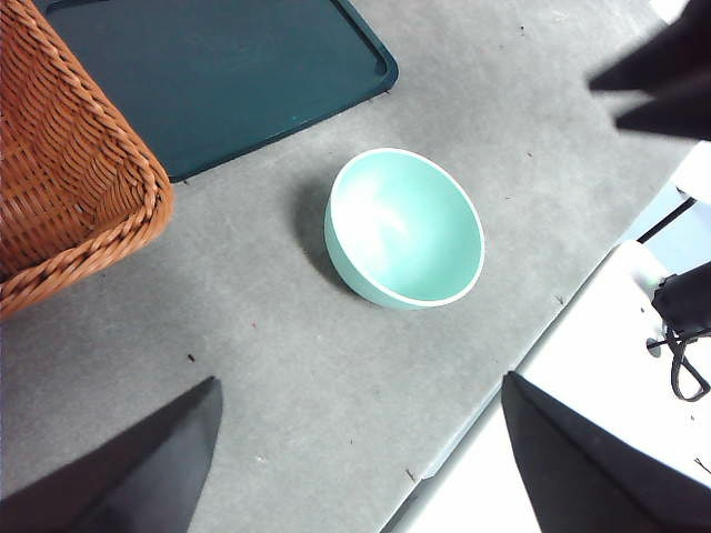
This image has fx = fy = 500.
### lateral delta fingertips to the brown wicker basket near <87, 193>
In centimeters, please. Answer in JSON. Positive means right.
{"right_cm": -16.2}

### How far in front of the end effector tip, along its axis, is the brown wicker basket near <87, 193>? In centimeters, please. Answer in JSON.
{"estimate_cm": 18.6}

